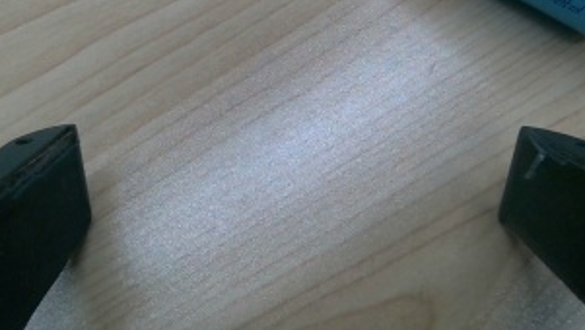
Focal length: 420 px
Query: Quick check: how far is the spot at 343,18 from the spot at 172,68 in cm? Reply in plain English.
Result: In the real scene, the spot at 343,18 and the spot at 172,68 are separated by 5 cm, point to point.
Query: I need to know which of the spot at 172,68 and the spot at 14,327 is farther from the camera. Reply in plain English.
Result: In terms of distance to the camera, between the spot at 172,68 and the spot at 14,327 the larger belongs to the spot at 172,68.
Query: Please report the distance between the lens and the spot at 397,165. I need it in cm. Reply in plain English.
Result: Measured from the camera, the spot at 397,165 is 11 cm away.
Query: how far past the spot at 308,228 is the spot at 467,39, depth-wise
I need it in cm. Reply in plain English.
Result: Along the optical axis, the spot at 467,39 is offset behind the spot at 308,228 by 2 cm.
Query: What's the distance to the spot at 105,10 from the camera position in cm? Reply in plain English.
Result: The distance between the lens and the spot at 105,10 is 12 cm.
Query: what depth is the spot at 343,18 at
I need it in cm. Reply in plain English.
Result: The spot at 343,18 is at a depth of 12 cm.
